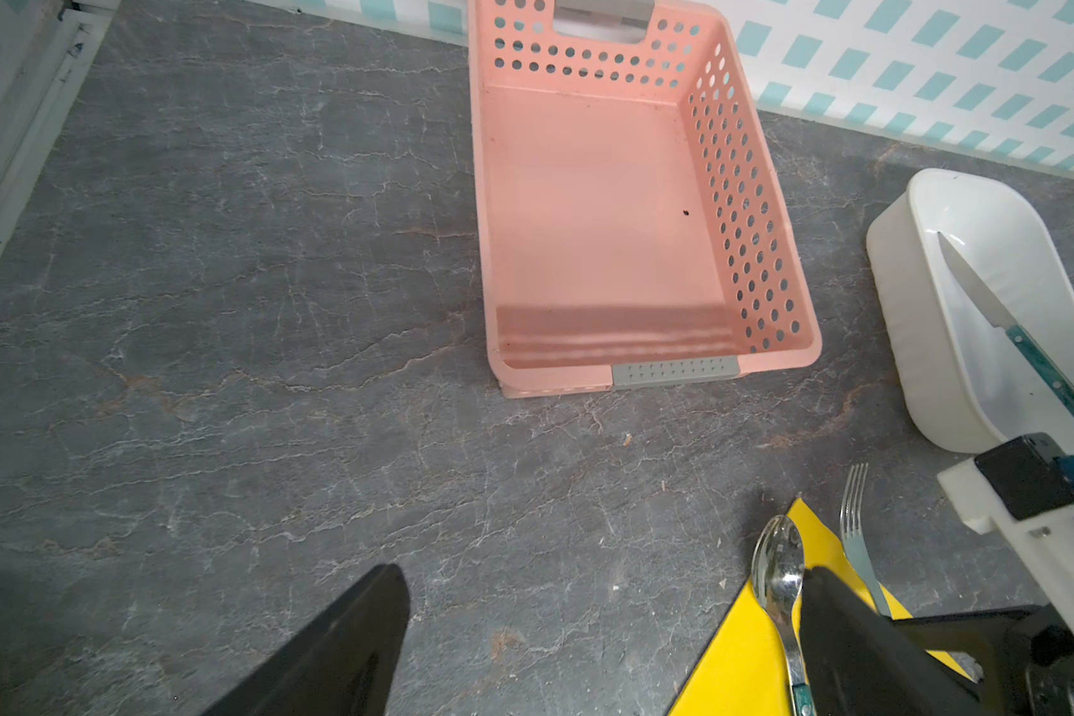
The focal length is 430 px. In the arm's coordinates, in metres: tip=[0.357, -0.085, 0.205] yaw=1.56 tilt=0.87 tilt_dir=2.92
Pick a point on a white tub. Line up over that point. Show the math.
White tub: at (906, 298)
Going straight down, the gripper lands at: (522, 553)
Error right in the image ≈ 0.323 m
Error up in the image ≈ 0.190 m
Image right, in the arm's axes = (cos(yaw), sin(yaw)) = (cos(1.56), sin(1.56)) = (0.011, 1.000)
Image up, in the arm's axes = (-sin(yaw), cos(yaw)) = (-1.000, 0.011)
Move = error right × image right + error up × image up = 0.323 × (0.011, 1.000) + 0.190 × (-1.000, 0.011) = (-0.186, 0.325) m
Goal = tip + move = (0.357, -0.085) + (-0.186, 0.325) = (0.171, 0.240) m
Length of the move = √((-0.186)² + 0.325²) = 0.374 m
Lined up before moving (within 0.02 m)? 0.374 ≥ 0.02, so no
